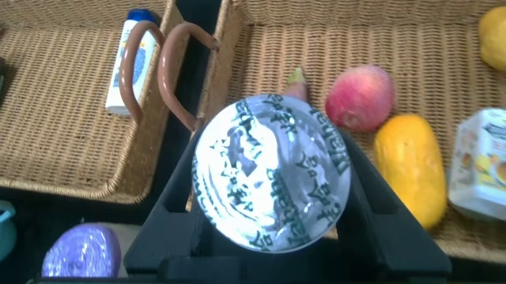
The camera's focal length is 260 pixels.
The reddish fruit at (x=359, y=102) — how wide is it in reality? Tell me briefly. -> 0.063m
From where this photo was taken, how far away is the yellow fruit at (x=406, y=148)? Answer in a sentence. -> It's about 0.248m away.
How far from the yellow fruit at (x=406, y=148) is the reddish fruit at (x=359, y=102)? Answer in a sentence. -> They're about 0.063m apart.
